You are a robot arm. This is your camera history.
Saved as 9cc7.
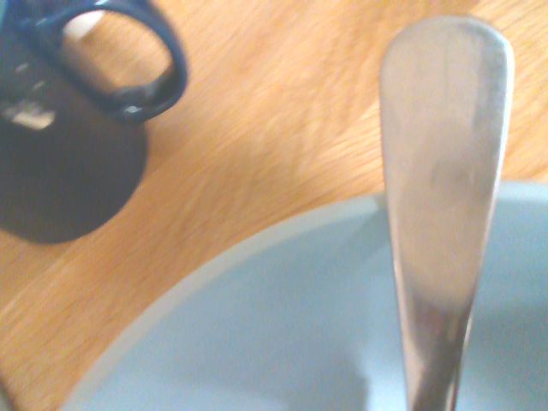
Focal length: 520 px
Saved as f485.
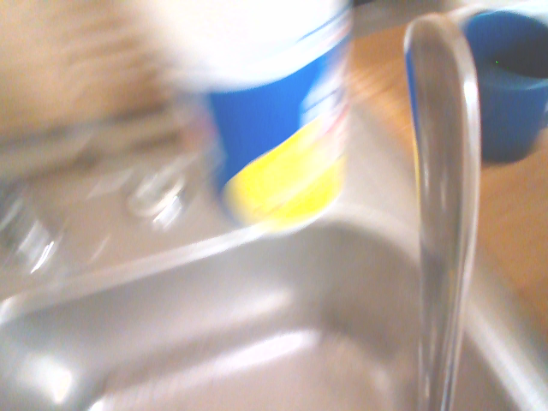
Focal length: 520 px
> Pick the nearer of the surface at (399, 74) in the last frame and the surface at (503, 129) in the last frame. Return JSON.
{"answer": "surface at (503, 129) in the last frame"}
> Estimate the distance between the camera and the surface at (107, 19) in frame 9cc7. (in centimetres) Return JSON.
{"answer_cm": 28.4}
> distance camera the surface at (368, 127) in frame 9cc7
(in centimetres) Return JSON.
{"answer_cm": 22.7}
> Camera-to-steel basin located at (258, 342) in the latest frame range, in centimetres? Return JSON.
{"answer_cm": 35.5}
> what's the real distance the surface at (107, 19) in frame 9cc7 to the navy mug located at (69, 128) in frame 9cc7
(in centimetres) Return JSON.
{"answer_cm": 11.6}
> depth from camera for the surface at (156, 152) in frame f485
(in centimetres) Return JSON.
{"answer_cm": 44.5}
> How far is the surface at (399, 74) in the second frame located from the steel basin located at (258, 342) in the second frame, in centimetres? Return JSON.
{"answer_cm": 28.4}
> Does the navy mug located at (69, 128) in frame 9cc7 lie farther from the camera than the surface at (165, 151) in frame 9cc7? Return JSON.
{"answer": false}
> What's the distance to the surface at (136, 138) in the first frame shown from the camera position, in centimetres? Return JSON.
{"answer_cm": 23.7}
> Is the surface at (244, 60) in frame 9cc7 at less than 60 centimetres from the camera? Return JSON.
{"answer": true}
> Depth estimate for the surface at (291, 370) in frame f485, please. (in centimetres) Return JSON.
{"answer_cm": 34.4}
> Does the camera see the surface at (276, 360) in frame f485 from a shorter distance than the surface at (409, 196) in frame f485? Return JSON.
{"answer": true}
